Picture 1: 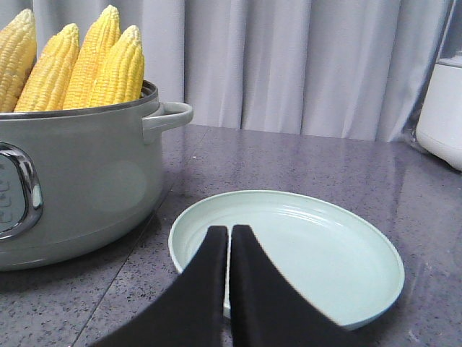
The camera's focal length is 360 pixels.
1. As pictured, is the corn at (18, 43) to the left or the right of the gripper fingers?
left
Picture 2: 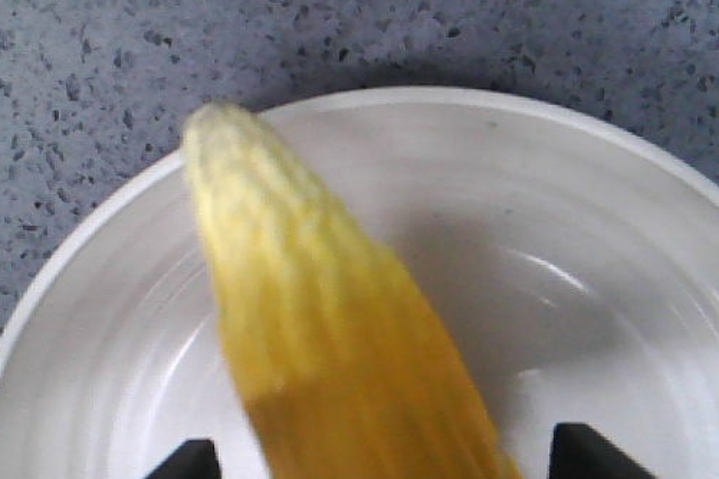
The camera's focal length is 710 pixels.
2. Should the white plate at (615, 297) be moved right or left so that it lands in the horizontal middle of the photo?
left
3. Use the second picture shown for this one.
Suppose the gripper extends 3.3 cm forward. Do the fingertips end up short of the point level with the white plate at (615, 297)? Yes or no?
yes
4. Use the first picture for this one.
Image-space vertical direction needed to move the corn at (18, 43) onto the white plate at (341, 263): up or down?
down
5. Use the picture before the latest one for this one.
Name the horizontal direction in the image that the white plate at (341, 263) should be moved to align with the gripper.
left
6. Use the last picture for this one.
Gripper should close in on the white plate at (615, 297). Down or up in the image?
up
